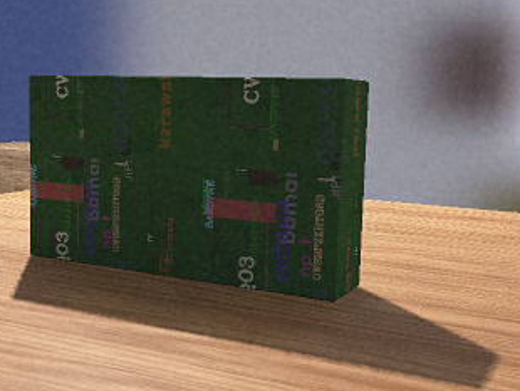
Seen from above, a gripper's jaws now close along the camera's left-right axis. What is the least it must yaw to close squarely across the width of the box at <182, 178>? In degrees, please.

65 degrees

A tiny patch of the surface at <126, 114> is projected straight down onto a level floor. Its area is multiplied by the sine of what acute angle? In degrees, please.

0 degrees

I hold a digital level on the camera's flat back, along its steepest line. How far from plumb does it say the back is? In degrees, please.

7 degrees

